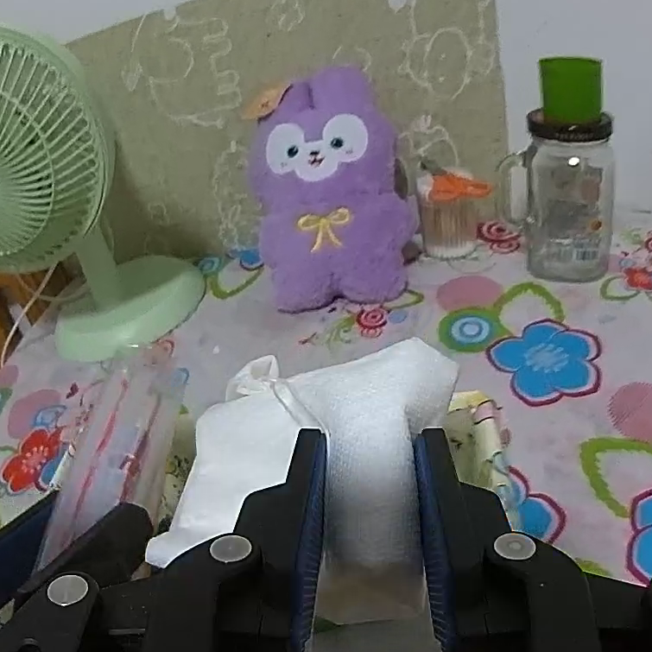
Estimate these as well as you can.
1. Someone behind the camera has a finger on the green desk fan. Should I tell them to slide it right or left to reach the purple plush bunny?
right
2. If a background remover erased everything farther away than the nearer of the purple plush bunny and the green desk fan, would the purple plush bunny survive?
no
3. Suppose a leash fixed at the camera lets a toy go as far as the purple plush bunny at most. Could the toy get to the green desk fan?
yes
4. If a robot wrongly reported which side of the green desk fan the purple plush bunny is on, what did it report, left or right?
left
